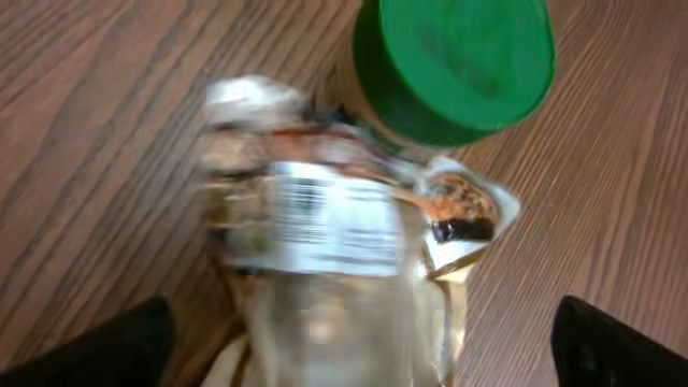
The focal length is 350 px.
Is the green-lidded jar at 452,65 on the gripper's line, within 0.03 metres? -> nope
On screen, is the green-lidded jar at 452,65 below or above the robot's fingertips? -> above
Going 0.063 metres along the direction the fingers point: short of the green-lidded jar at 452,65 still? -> nope
